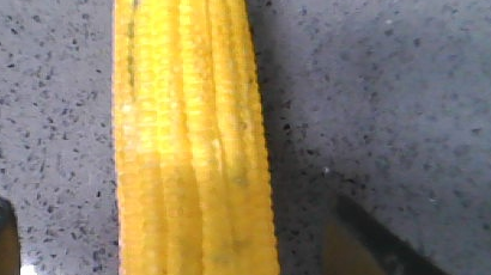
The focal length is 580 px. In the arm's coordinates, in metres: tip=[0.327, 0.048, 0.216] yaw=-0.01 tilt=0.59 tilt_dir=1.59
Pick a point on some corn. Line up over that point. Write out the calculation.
Corn: at (196, 238)
Where the gripper would land: (175, 230)
Gap right in the image ≈ 0.006 m
Gap up in the image ≈ -0.002 m
Image right, in the arm's axes = (cos(yaw), sin(yaw)) = (cos(-0.01), sin(-0.01)) = (1.000, -0.010)
Image up, in the arm's axes = (-sin(yaw), cos(yaw)) = (0.010, 1.000)
Move = gap right × image right + gap up × image up = 0.006 × (1.000, -0.010) + (-0.002) × (0.010, 1.000) = (0.006, -0.002) m
Goal = tip + move = (0.327, 0.048) + (0.006, -0.002) = (0.333, 0.046) m
Distance to move = √(0.006² + (-0.002)²) = 0.006 m
Already lined up (within 0.02 m)? 0.006 < 0.02, so yes
